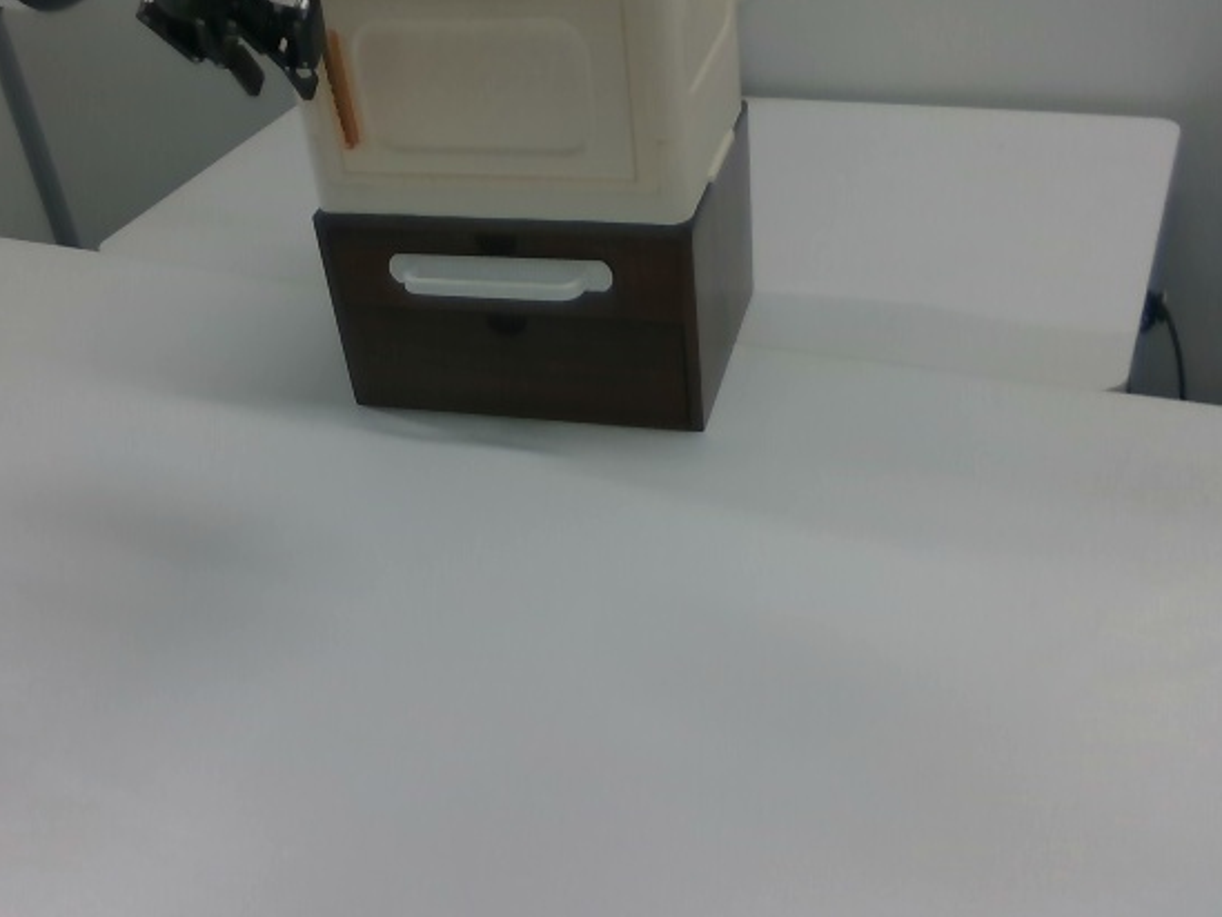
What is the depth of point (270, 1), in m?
0.922
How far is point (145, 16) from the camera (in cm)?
96.0
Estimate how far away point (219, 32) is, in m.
0.959
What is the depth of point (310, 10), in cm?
92.5
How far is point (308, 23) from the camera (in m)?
0.924
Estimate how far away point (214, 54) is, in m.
0.986
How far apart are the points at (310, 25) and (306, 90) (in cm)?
8.2
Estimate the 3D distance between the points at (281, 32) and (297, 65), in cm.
2.6
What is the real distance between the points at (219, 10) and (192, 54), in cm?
10.3
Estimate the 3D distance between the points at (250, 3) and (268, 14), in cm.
1.5
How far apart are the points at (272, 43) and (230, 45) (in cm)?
5.9
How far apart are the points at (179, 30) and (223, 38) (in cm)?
3.4
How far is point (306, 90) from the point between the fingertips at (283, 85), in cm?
3.2
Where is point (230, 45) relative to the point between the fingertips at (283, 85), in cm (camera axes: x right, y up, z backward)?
-3.4, 2.3, 3.1
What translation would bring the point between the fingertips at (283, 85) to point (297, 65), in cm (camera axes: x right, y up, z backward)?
1.8, 0.3, 5.3
